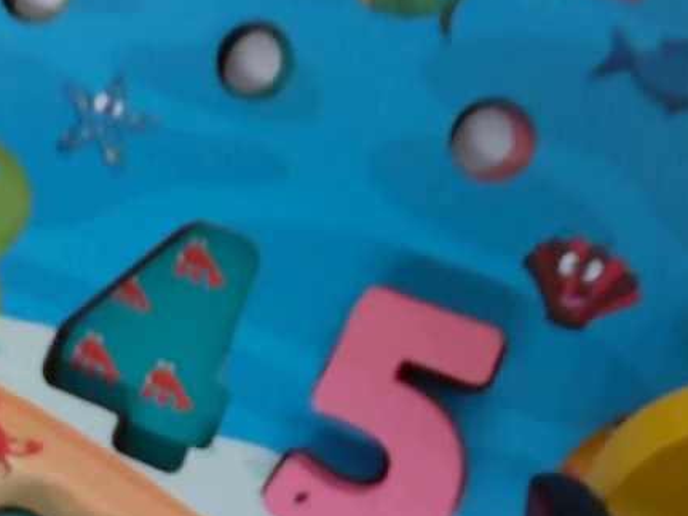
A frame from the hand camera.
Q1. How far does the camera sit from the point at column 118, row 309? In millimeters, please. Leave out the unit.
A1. 162

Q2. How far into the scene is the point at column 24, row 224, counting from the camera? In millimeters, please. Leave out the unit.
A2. 164

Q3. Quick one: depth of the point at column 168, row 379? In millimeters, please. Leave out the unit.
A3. 159

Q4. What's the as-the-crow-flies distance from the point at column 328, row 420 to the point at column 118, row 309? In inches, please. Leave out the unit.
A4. 1.6

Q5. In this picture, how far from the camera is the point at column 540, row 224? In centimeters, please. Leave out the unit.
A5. 15.3

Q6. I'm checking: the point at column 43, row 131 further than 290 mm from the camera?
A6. no

